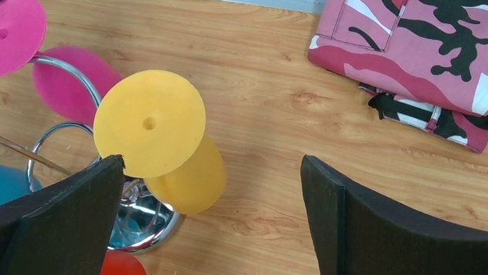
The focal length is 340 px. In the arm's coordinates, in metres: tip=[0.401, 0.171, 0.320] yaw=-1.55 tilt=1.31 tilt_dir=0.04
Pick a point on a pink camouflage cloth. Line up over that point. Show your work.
Pink camouflage cloth: at (442, 40)
Spot straight below the gripper: (238, 236)
Gap right in the image ≈ 0.259 m
Gap up in the image ≈ 0.217 m
Image right, in the arm's axes = (cos(yaw), sin(yaw)) = (cos(-1.55), sin(-1.55)) = (0.021, -1.000)
Image up, in the arm's axes = (-sin(yaw), cos(yaw)) = (1.000, 0.021)
Move = gap right * image right + gap up * image up = 0.259 * (0.021, -1.000) + 0.217 * (1.000, 0.021) = (0.222, -0.254) m
Target = tip + move = (0.401, 0.171) + (0.222, -0.254) = (0.623, -0.083) m
Length of the move = sqrt(0.222^2 + (-0.254)^2) = 0.337 m
Lined up to begin with (within 0.02 m)? 0.337 >= 0.02, so no
